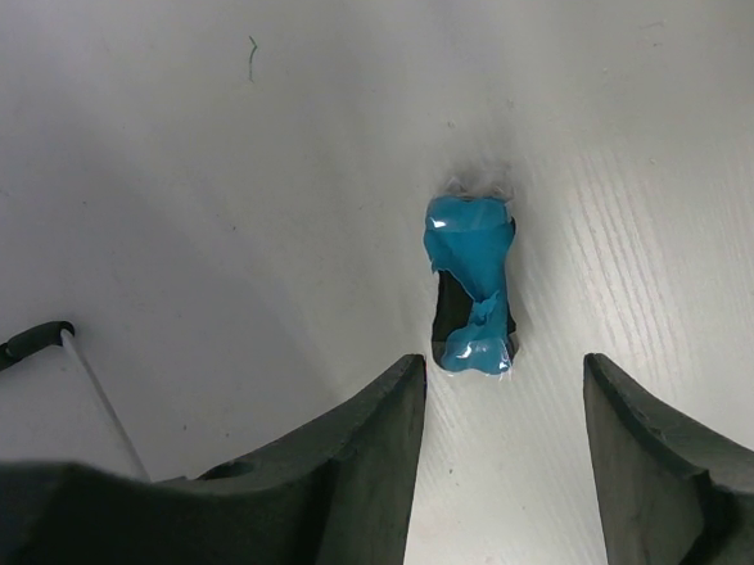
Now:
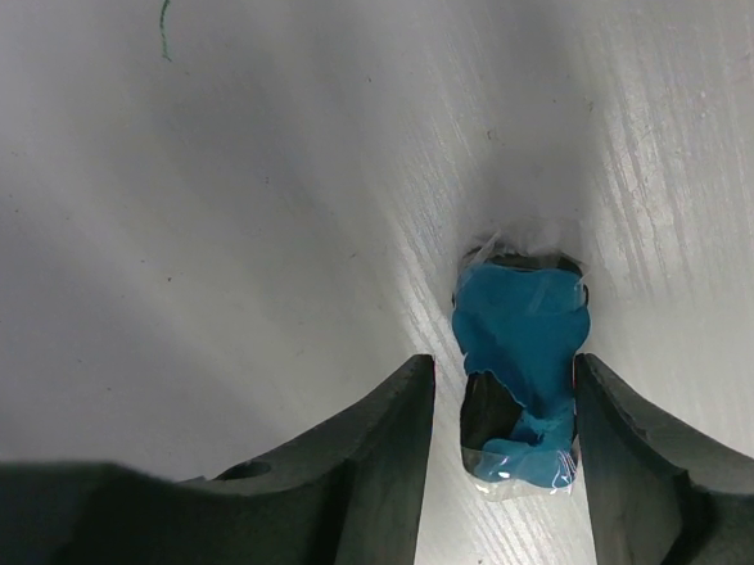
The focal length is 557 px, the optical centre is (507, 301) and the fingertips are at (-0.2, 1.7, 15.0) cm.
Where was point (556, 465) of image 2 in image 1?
[499, 353]
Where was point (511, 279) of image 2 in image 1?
[461, 206]
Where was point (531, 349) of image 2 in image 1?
[475, 256]
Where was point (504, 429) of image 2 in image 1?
[461, 321]
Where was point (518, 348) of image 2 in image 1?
[467, 255]
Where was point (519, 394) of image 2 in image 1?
[470, 290]
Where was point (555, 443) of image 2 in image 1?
[496, 329]
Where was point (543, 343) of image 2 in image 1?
[484, 250]
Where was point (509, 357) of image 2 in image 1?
[462, 263]
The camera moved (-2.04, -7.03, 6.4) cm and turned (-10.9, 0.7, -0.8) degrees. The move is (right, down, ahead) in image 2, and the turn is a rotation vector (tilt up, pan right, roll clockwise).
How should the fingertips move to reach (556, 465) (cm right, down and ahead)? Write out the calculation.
Same point in image 1: (499, 353)
Lens distortion: small
Without the rotation = (499, 353) rotated by (10.9, -0.7, 0.8) degrees = (492, 247)
Disparity in y = 247 - 465 = -218 px
Pixels from centre = 247 - 301 = -54 px
Depth = (focal length × move down - pixels from centre × move ahead) / disparity = (557 × (-7.03) - (-54) × 6.4) / (-218) = (-3915.71 - (-345.6)) / (-218) = -3570.11 / (-218) = 16.4 cm
Right of the camera = (x - centre x) × depth / focal length = (556 - 507) × 16.4 / 557 = 1.4 cm
Down from the camera = (y - centre y) × depth / focal length = (465 - 301) × 16.4 / 557 = 4.8 cm
From the fingertips = (right, down, depth) - fingertips = (1.4, 4.8, 16.4) - (-0.2, 1.7, 15.0) = (1.6, 3.1, 1.4) cm
Would the fingertips close on that exact spot? no
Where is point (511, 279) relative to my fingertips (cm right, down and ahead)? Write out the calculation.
Same point in image 1: (461, 206)
Lens distortion: small
Without the rotation = (461, 206) rotated by (10.9, -0.7, 0.8) degrees = (454, 91)
Disparity in y = 91 - 279 = -188 px
Pixels from centre = 91 - 301 = -210 px
Depth = (focal length × move down - pixels from centre × move ahead) / disparity = (557 × (-7.03) - (-210) × 6.4) / (-188) = (-3915.71 - (-1344)) / (-188) = -2571.71 / (-188) = 13.7 cm
Right of the camera = (x - centre x) × depth / focal length = (511 - 507) × 13.7 / 557 = 0.1 cm
Down from the camera = (y - centre y) × depth / focal length = (279 - 301) × 13.7 / 557 = -0.5 cm
From the fingertips = (right, down, depth) - fingertips = (0.1, -0.5, 13.7) - (-0.2, 1.7, 15.0) = (0.3, -2.2, -1.3) cm
Would the fingertips close on that exact spot? no
